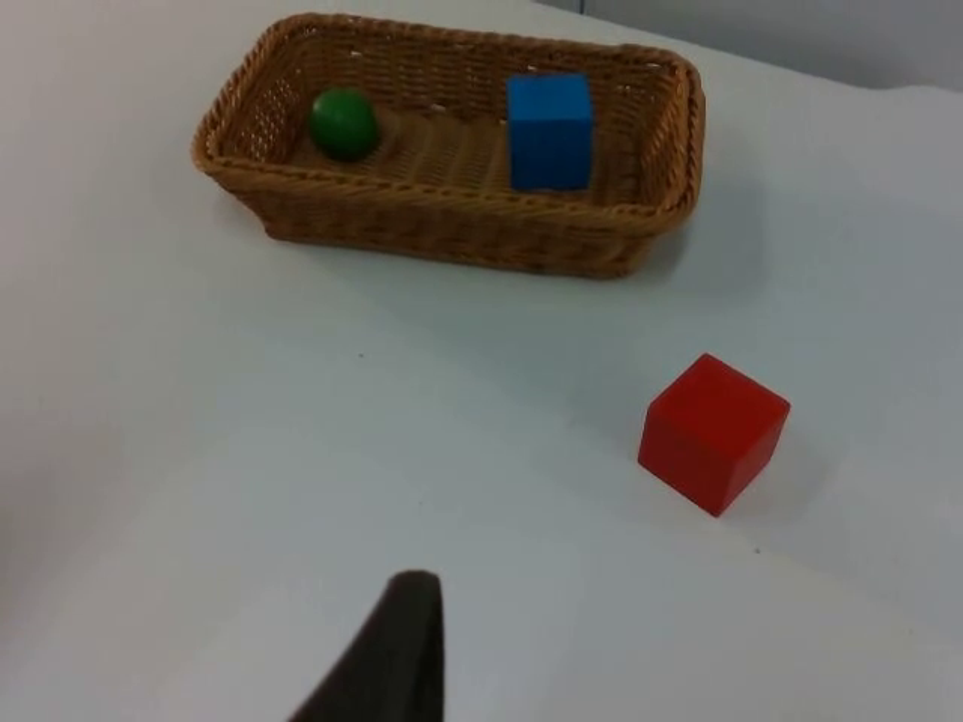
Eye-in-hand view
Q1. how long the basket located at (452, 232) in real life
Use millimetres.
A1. 295 millimetres.

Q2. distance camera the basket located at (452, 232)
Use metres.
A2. 0.536 metres.

